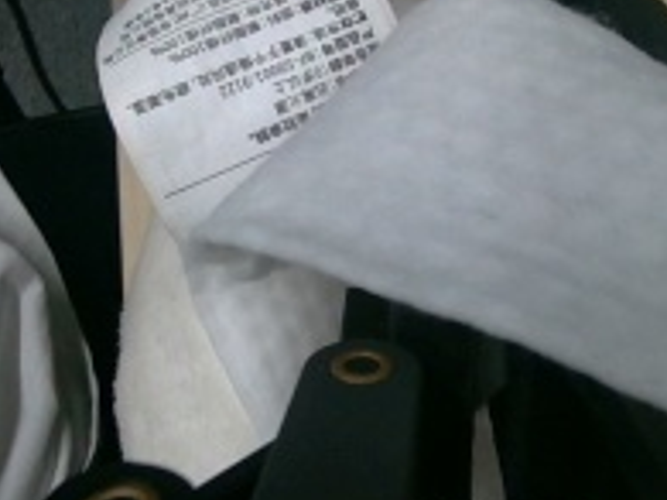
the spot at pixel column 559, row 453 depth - 3 inches
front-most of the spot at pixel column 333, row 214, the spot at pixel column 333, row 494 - The spot at pixel column 333, row 494
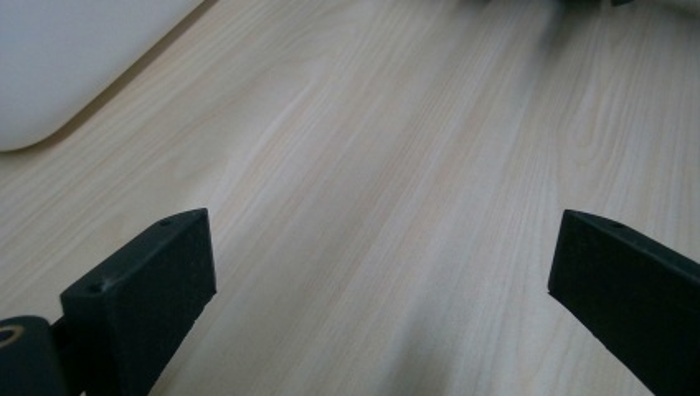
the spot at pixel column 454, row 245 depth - 7 inches
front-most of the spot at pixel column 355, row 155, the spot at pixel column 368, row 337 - The spot at pixel column 368, row 337
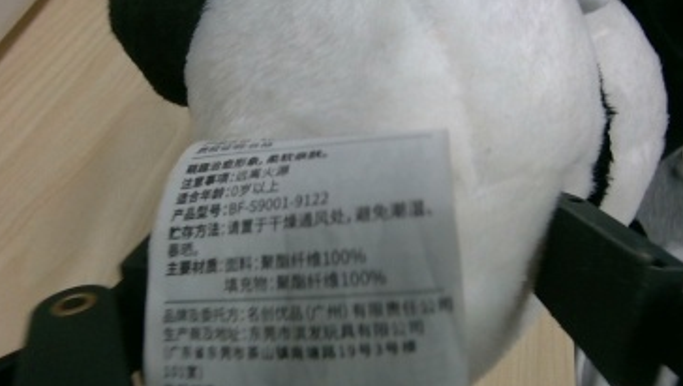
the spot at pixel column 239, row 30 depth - 3 inches
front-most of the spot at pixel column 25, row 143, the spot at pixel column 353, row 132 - The spot at pixel column 353, row 132
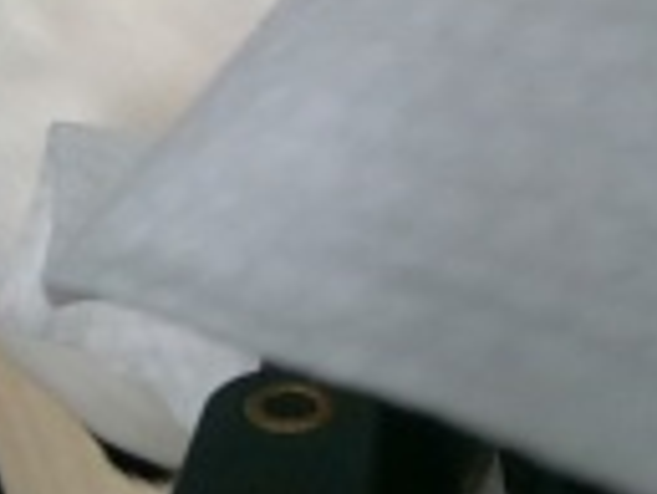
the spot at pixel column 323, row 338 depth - 3 inches
